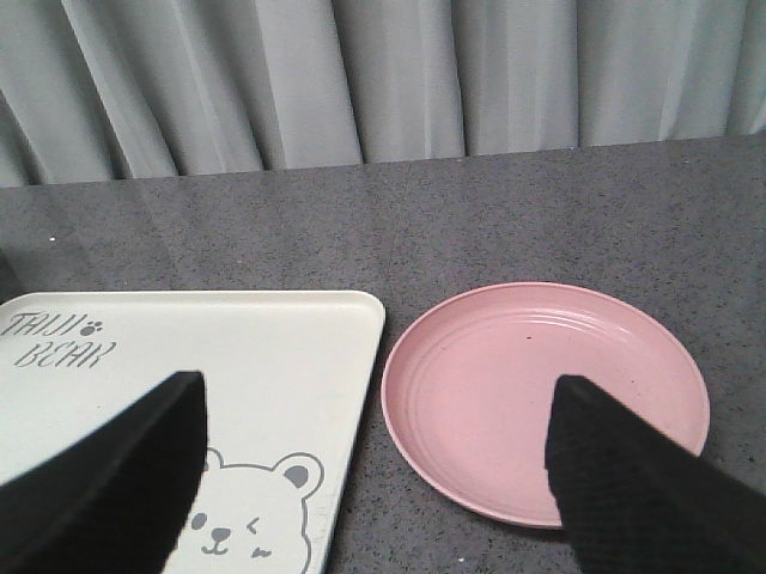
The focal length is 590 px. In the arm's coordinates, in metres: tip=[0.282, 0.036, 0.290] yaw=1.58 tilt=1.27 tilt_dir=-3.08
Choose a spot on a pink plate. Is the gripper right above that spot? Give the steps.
Pink plate: pixel (472, 373)
Going straight down, the gripper lands: below the picture
Offset right in the picture ≈ 0.029 m
Offset up in the picture ≈ 0.211 m
Picture right, in the arm's axes = (cos(yaw), sin(yaw)) = (cos(1.58), sin(1.58)) = (-0.009, 1.000)
Picture up, in the arm's axes = (-sin(yaw), cos(yaw)) = (-1.000, -0.009)
Move = offset right × picture right + offset up × picture up = 0.029 × (-0.009, 1.000) + 0.211 × (-1.000, -0.009) = (-0.211, 0.027) m
Goal = tip + move = (0.282, 0.036) + (-0.211, 0.027) = (0.071, 0.063) m
Distance to move = √((-0.211)² + 0.027²) = 0.213 m
Lined up (within 0.02 m)? 0.213 ≥ 0.02, so no
